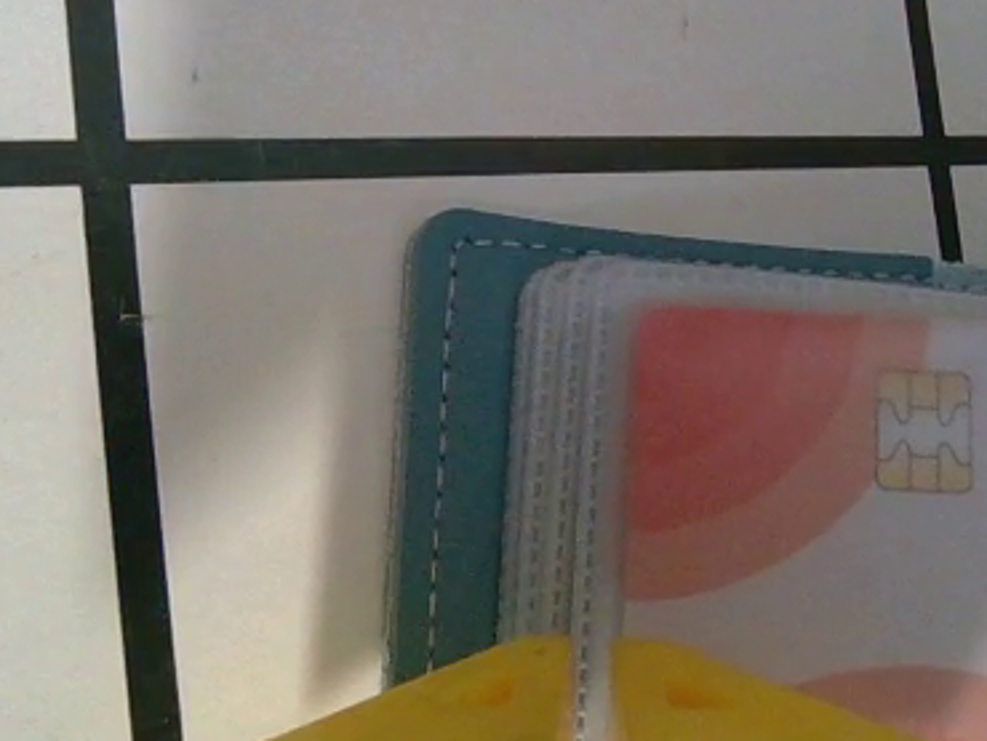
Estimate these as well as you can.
- the salmon card at pixel (945, 526) alignment move from the gripper axis: Right 34 mm, up 9 mm
- the salmon card at pixel (945, 526) forward distance from tips along the gripper's pointing direction: 13 mm
